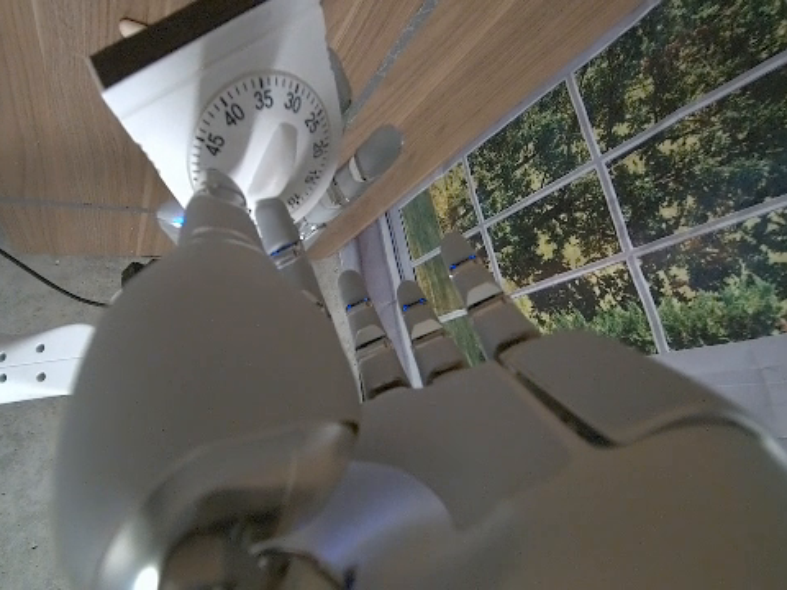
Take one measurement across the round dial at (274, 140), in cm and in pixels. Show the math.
Physical size ≈ 5.8 cm
Edge pixels: (200, 121), (328, 155)
Size in pixels = √((328 − 200)² + (155 − 121)²) = 132 px
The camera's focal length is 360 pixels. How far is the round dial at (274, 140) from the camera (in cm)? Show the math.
Depth = focal length × physical size ÷ size in pixels = 360 × 5.8 ÷ 132 = 15.8 cm
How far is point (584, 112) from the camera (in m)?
0.53
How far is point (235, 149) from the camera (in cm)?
14.3
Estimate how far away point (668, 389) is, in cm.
5.9
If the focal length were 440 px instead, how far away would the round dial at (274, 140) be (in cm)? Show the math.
Depth = focal length × physical size ÷ size in pixels = 440 × 5.8 ÷ 132 = 19.3 cm
